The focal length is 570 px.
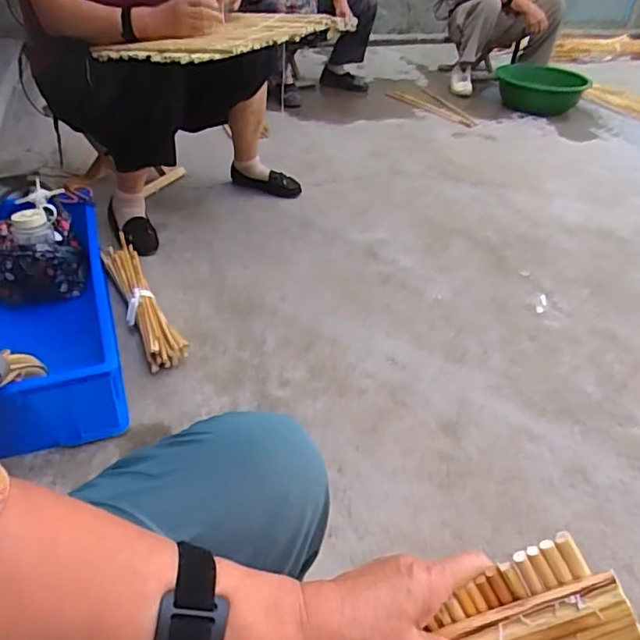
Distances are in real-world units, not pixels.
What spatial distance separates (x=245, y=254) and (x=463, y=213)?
2.411 ft

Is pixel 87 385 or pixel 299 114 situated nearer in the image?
pixel 87 385

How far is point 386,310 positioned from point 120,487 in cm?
104.3

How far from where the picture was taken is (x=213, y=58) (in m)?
1.211

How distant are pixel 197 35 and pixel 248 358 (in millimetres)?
773

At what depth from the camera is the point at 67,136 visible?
6.057ft

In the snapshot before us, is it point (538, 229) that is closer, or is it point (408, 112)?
point (538, 229)

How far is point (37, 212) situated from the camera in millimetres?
1201

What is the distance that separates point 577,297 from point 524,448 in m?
0.583

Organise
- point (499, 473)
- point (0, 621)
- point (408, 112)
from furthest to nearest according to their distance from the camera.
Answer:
point (408, 112) → point (499, 473) → point (0, 621)

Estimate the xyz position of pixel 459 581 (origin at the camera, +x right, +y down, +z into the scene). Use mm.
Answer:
(86, 162, 352)

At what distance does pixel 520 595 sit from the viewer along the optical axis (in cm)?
34.7

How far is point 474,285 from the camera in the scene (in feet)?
4.858

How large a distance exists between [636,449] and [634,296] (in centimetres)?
54.9

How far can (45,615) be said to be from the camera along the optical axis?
0.280 m

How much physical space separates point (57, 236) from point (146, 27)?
0.524 m

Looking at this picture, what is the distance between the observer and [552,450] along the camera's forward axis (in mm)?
1055

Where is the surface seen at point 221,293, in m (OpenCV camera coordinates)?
(-0.232, -0.062, 1.337)

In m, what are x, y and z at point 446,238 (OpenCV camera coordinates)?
(0.375, -0.241, 1.678)

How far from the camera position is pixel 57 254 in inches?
48.73

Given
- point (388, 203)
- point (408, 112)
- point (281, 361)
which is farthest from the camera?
point (408, 112)

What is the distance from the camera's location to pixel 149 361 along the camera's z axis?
3.675ft
